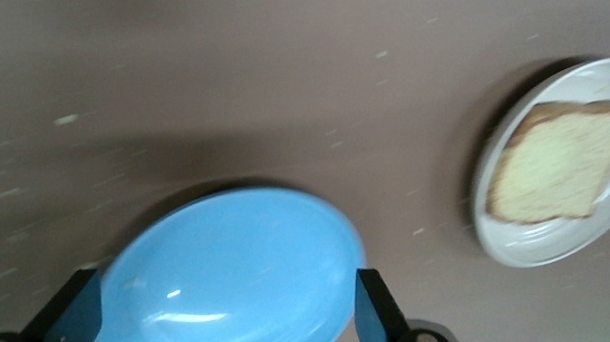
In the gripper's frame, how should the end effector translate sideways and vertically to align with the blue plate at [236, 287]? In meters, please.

Left 0.005 m, down 0.085 m.

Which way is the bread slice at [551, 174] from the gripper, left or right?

Right.

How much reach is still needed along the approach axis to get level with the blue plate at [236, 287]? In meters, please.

0.160 m.

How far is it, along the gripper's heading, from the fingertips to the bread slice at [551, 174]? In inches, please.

8.0 in.

